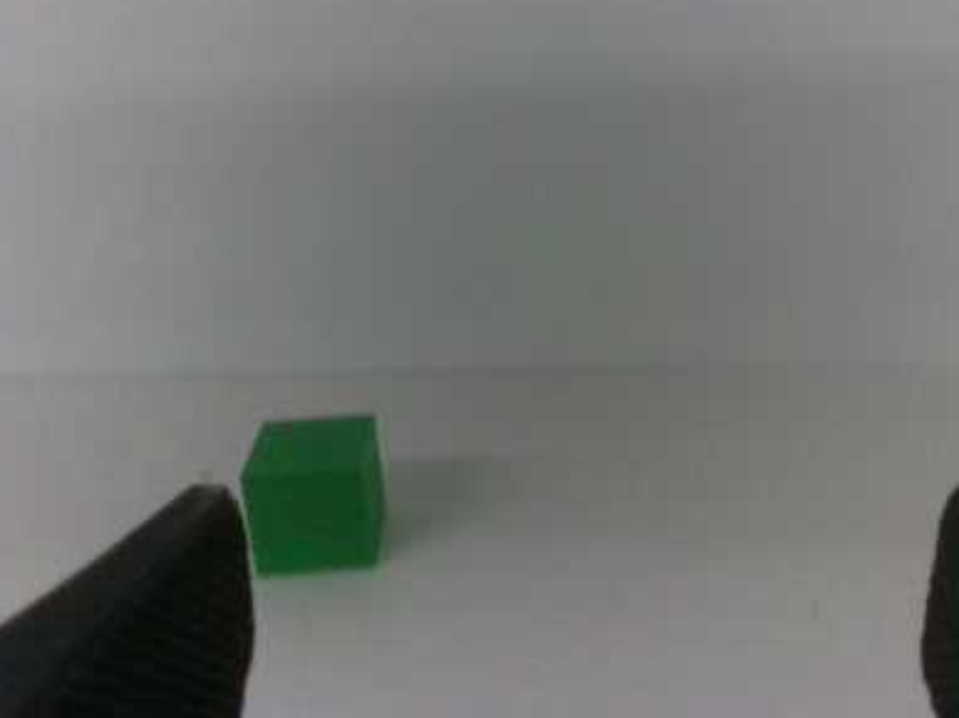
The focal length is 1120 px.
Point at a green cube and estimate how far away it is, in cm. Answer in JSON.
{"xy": [313, 493], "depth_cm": 47.3}
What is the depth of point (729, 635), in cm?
43.3
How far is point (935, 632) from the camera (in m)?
0.117
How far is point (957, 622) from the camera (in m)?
0.111
